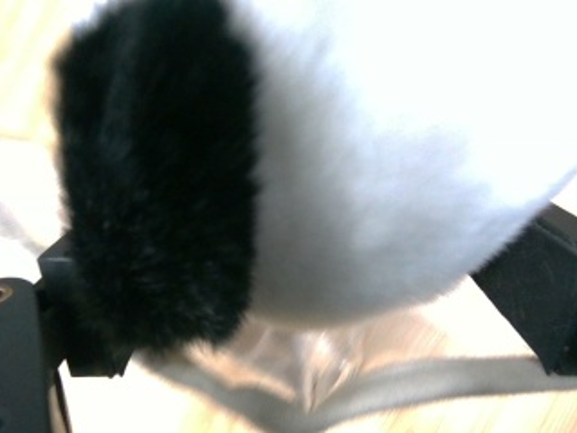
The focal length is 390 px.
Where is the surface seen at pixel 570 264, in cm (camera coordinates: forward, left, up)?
(7.0, -5.1, -0.9)

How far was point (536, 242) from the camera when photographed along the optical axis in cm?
7.7

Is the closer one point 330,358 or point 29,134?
point 330,358

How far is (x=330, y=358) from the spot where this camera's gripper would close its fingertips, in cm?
18.9

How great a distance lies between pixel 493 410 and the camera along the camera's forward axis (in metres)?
0.248

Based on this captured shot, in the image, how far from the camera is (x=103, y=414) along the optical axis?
294 millimetres

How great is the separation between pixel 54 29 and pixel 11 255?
19.2cm

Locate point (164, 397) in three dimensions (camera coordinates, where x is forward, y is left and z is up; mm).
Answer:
(287, 90, -133)

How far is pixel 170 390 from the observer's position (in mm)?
287

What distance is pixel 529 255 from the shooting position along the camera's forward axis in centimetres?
7.9

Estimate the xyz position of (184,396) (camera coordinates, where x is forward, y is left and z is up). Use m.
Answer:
(0.284, 0.075, -0.130)

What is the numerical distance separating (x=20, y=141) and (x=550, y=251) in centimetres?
38.0

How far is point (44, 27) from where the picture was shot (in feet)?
1.097

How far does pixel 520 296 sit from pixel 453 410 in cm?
21.0

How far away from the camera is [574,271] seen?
0.069m

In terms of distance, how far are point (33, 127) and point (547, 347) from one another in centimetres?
37.8

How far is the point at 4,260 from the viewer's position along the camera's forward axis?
0.320 metres

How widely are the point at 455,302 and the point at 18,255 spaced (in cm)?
33.5

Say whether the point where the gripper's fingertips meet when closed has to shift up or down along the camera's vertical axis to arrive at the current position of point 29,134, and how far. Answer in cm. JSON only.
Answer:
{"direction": "up", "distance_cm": 6.4}

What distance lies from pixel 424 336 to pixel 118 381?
0.226 metres

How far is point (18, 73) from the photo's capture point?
1.098 feet
